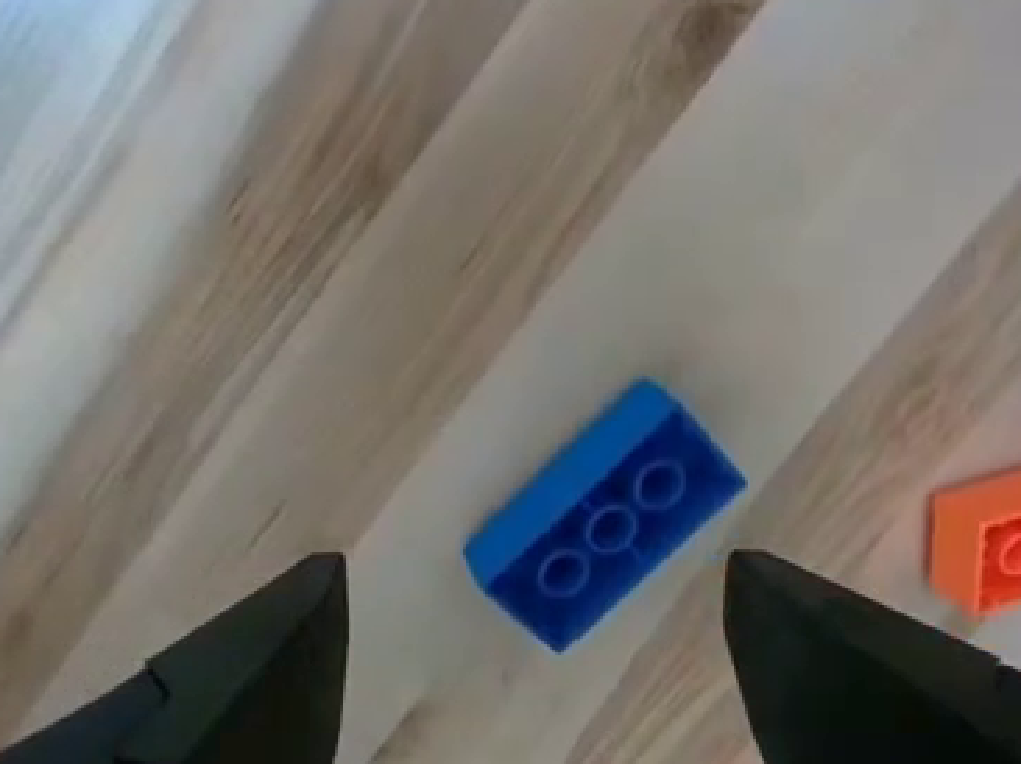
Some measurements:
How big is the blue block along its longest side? around 6.4 cm
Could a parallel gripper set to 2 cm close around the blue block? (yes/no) no
